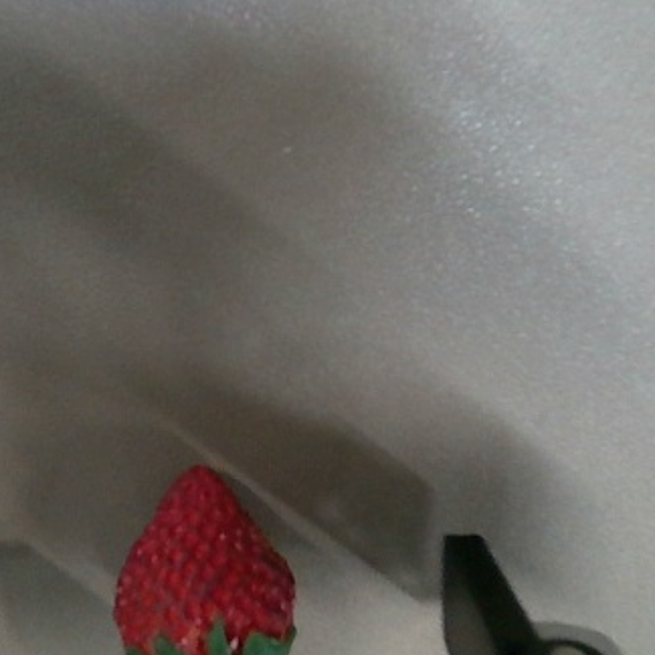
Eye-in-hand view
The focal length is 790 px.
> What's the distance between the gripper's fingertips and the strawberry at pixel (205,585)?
approx. 3.7 cm
